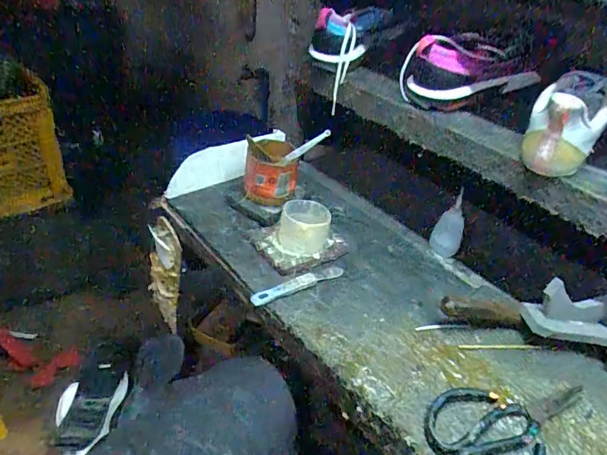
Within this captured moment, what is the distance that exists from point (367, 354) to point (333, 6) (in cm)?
44.6

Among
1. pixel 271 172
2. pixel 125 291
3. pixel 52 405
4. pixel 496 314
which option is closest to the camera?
pixel 496 314

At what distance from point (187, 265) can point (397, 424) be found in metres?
0.38

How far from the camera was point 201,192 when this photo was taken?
724mm

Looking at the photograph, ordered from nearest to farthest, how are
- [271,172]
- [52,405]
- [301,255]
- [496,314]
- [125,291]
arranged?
[496,314] < [301,255] < [271,172] < [125,291] < [52,405]

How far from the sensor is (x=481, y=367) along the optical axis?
1.601 ft

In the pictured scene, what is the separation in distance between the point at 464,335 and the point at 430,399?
0.11 meters

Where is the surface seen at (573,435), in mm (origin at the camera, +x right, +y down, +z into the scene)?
(260, 200, 424)

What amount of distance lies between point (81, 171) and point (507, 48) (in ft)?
2.06

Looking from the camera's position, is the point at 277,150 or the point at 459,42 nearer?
the point at 459,42

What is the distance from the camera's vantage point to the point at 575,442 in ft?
1.38

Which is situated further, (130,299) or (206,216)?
(130,299)

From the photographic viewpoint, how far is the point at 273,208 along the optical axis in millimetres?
683

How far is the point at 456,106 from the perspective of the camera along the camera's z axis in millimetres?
583

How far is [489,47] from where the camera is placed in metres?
0.54

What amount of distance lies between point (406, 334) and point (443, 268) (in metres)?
0.17

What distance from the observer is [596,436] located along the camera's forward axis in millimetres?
427

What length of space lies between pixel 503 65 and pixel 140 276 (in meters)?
0.64

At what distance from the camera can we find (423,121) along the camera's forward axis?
60.2 centimetres

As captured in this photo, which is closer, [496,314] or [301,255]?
[496,314]

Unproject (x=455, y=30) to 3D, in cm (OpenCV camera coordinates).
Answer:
(18.1, -23.5, 52.6)

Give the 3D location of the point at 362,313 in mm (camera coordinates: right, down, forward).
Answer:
(74, 109, 554)

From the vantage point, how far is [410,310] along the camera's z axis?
1.855ft
